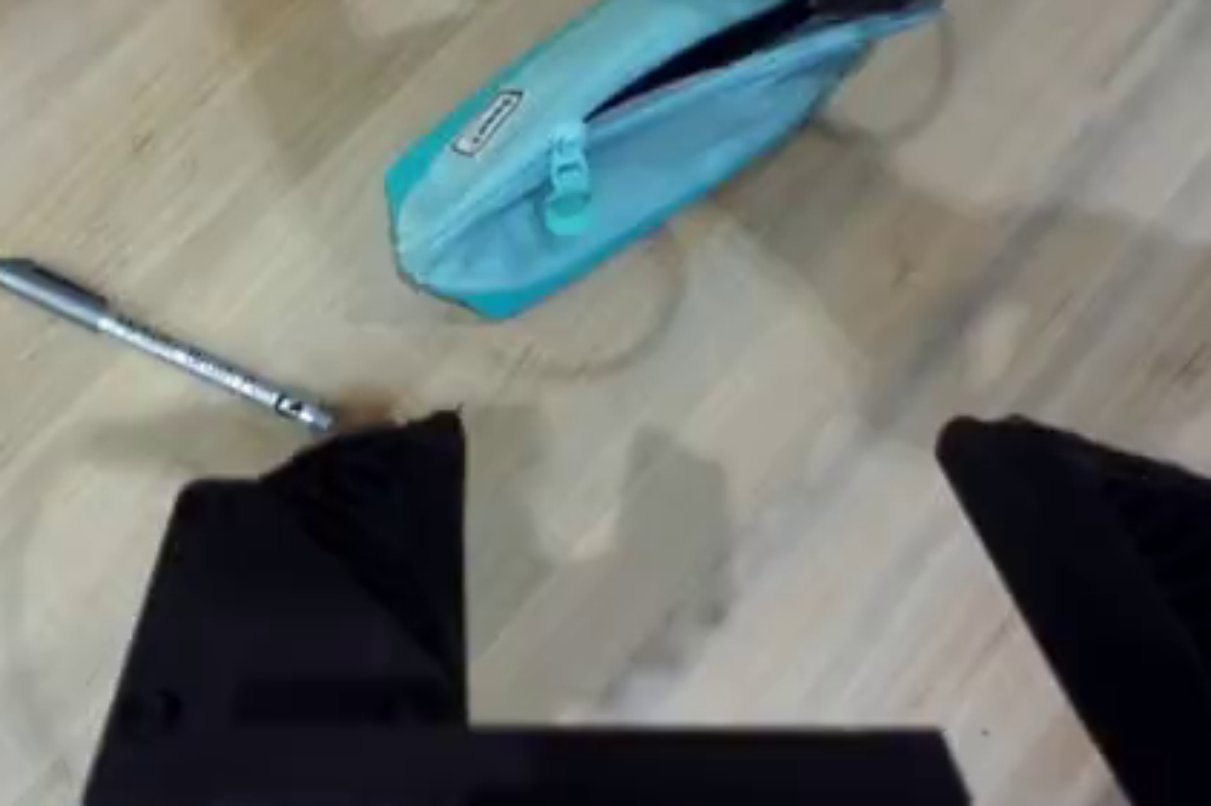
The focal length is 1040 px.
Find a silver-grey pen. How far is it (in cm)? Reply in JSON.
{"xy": [58, 294], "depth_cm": 39.6}
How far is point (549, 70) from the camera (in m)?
0.374
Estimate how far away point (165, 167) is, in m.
0.419
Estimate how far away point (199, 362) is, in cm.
40.3
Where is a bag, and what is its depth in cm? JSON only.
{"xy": [664, 90], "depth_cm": 35.7}
